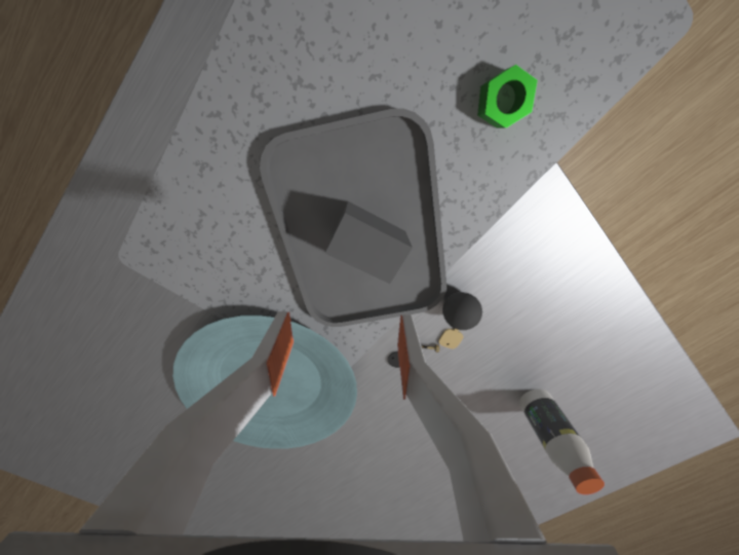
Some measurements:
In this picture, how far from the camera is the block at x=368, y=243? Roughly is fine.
~256 mm.

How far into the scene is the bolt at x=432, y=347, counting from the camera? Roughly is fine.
~368 mm.

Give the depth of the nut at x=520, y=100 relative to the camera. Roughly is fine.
~245 mm.

